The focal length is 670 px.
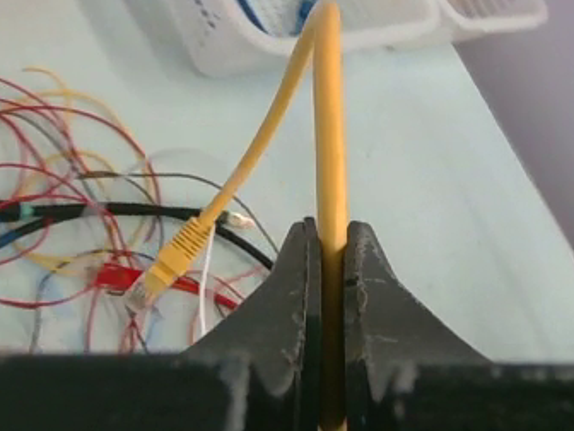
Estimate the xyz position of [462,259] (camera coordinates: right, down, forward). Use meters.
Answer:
(0.175, 0.043, 0.658)

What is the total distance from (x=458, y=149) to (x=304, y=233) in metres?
0.63

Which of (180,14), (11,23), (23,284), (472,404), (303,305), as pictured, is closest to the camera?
(472,404)

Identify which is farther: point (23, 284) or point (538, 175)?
point (538, 175)

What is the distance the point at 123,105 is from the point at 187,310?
15.7cm

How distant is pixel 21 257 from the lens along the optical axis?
41.2cm

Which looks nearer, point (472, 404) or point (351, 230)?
point (472, 404)

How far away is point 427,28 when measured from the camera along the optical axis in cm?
59.7

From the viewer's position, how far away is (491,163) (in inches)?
30.03

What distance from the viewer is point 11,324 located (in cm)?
39.6

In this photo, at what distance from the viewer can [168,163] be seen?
50.0 cm

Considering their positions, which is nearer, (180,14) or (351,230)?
(351,230)

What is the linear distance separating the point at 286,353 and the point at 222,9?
1.331 feet

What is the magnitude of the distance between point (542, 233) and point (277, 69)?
38.2 centimetres

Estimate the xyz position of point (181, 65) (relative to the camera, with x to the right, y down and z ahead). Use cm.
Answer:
(-8.5, -12.2, 54.4)

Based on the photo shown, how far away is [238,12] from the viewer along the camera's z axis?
45.3cm

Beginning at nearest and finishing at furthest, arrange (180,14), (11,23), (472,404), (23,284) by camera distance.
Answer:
(472,404) → (23,284) → (11,23) → (180,14)

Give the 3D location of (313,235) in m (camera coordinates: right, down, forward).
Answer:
(0.005, 0.004, 0.133)

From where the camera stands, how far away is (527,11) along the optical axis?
80.7 cm

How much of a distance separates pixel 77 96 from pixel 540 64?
0.61 metres

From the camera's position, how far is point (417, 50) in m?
0.77

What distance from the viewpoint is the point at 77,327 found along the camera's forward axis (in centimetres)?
41.6

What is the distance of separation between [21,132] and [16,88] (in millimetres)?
34
